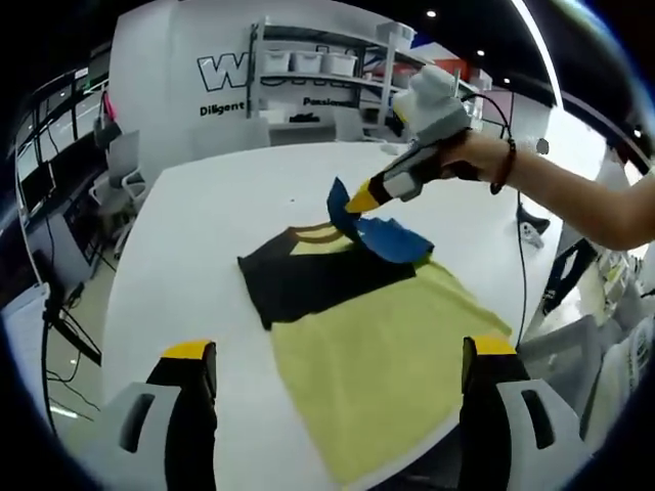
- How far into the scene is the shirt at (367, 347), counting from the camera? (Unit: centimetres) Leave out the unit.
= 26.9
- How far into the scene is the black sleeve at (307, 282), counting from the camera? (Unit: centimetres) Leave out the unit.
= 34.1
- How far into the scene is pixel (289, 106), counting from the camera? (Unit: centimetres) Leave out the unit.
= 201.6
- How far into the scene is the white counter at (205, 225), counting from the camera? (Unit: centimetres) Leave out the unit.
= 44.5
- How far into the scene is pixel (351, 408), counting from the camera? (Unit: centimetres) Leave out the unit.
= 20.2
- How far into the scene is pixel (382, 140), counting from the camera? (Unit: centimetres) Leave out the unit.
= 222.5
